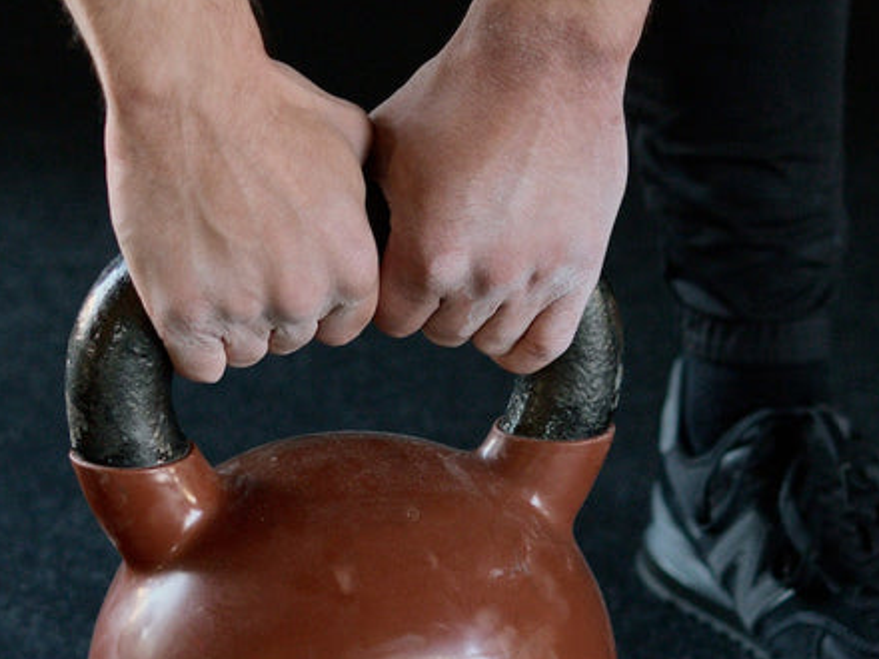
Question: The kettlebell handle at column 146, row 374 is how far from the black sneaker at column 844, row 612? Roughly is fine. Write numbers in words.
Answer: Thirty-seven centimetres.

Question: Estimate how far from the lens the red kettlebell at column 344, row 650 is. Roughly is fine. Write numbers in words.
Answer: One hundred eight centimetres.

Question: Work out whether the black sneaker at column 844, row 612 or the kettlebell handle at column 146, row 374 is the more distant one.
Answer: The black sneaker.

Question: Pixel column 192, row 554 — depth? Roughly is fine. Write numbers in words.
Answer: One hundred eleven centimetres.

